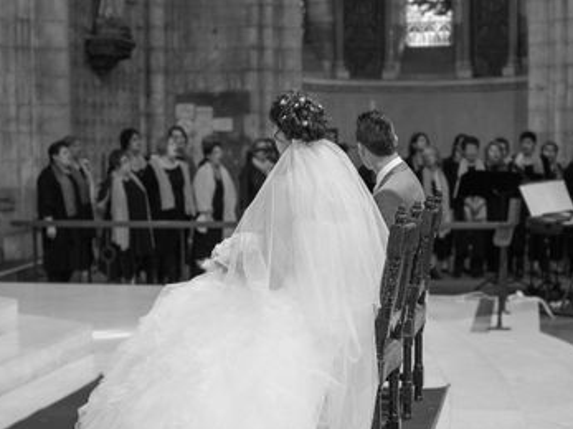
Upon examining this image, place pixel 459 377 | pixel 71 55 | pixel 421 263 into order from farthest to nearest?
1. pixel 71 55
2. pixel 459 377
3. pixel 421 263

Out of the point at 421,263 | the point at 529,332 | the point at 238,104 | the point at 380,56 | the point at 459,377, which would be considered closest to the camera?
the point at 421,263

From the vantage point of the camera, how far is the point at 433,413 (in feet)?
18.3

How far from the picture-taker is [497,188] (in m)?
12.4

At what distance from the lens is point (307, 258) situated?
449 cm

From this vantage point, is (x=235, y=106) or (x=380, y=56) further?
(x=380, y=56)

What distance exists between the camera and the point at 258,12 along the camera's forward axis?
18913mm

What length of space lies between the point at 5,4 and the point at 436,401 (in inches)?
352

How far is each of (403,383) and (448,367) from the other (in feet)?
5.29

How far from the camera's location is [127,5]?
1825 centimetres

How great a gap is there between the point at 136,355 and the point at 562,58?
13.6 metres

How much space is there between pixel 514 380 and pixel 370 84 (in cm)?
1546

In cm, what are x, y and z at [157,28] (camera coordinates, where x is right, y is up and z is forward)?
(-203, 293, 1887)

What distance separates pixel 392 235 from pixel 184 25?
50.6 ft

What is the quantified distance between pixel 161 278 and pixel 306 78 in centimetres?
1060

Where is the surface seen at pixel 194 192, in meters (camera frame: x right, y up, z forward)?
(-0.92, 0.22, 11.87)

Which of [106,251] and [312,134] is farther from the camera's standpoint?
[106,251]

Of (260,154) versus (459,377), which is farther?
(260,154)

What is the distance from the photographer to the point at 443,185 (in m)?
12.7

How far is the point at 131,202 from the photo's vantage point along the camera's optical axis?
11495 mm

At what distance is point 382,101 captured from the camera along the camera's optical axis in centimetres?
2232

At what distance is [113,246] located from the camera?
11632 mm

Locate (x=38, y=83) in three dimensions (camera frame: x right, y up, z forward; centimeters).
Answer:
(-281, 149, 1360)
